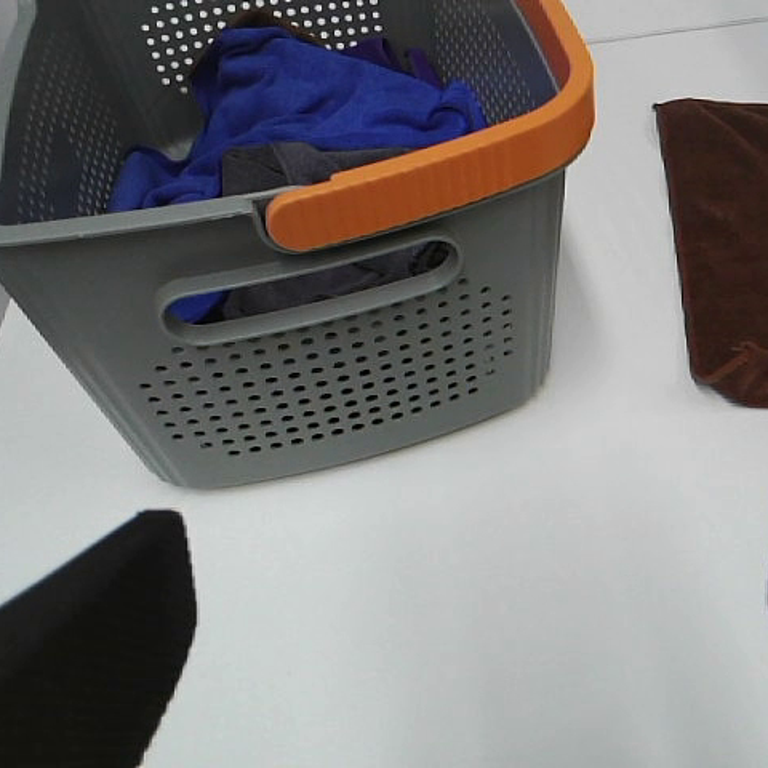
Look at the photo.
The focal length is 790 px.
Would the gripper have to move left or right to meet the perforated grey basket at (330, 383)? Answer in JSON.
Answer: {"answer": "left"}
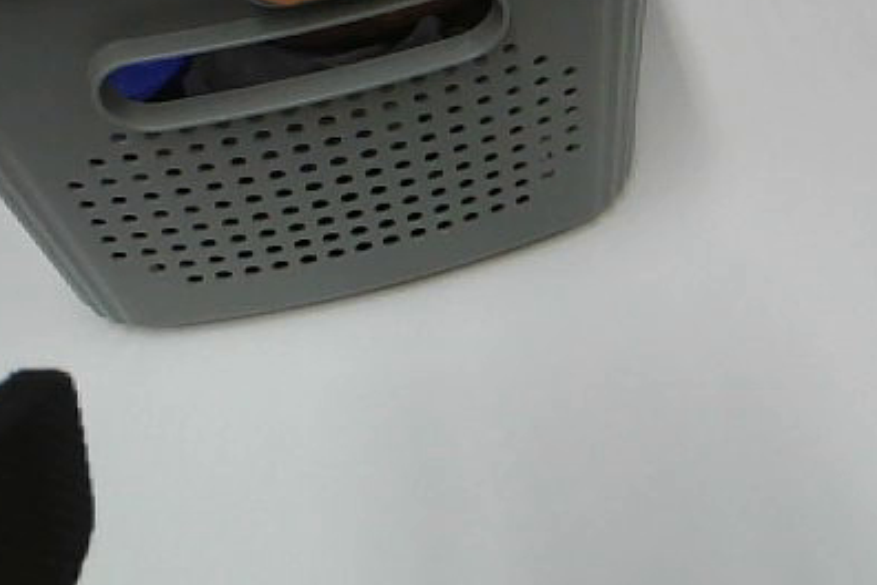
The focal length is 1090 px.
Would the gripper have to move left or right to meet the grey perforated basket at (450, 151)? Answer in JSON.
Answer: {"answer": "left"}
